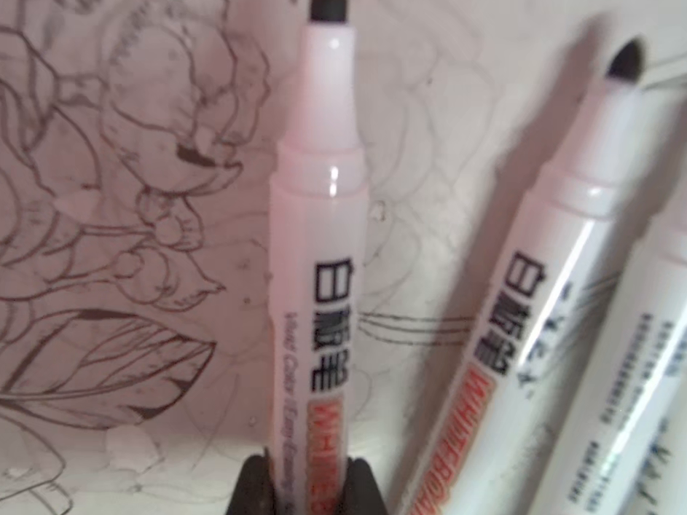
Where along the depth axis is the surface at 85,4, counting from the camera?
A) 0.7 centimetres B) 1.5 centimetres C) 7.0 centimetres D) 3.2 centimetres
C
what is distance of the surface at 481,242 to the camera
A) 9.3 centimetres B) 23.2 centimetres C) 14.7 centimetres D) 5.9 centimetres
A
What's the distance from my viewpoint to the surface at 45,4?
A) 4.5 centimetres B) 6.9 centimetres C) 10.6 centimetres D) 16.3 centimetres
B
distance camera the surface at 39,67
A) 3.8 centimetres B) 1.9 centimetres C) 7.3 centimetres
C
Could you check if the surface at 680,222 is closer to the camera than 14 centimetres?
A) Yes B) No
A
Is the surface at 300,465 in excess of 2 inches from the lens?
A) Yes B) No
A
